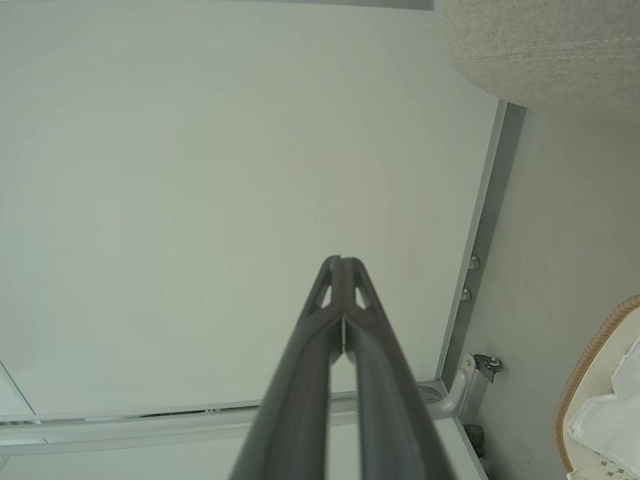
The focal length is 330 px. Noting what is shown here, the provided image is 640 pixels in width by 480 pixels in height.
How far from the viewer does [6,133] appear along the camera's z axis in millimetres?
577

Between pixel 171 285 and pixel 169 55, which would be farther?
pixel 171 285

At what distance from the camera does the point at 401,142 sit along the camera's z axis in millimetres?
639

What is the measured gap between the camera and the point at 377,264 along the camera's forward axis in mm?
766

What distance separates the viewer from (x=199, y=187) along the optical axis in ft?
2.145

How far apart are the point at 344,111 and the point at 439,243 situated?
14.62 inches

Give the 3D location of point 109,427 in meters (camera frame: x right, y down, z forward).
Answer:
(-0.538, 0.478, 0.831)

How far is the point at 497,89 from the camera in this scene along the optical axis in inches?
11.82

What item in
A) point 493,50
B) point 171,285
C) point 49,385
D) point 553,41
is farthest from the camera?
point 49,385

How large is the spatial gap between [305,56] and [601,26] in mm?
492

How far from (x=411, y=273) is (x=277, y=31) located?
57.6 cm

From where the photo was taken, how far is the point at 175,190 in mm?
653

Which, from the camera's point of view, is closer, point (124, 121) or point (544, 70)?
point (544, 70)

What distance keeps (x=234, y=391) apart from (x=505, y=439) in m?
0.706

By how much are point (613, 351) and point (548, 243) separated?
0.299 m

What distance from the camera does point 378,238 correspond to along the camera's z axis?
73.5 centimetres

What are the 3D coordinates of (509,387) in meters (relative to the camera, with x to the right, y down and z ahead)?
(0.439, 0.343, 0.735)

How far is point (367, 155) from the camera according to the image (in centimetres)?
64.8

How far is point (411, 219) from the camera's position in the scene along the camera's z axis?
71.9cm

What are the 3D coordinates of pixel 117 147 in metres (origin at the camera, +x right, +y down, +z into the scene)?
(-0.373, -0.171, 0.605)

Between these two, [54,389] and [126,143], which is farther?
[54,389]

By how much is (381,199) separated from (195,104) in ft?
1.313

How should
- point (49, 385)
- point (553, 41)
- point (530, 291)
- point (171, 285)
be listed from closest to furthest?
1. point (553, 41)
2. point (530, 291)
3. point (171, 285)
4. point (49, 385)
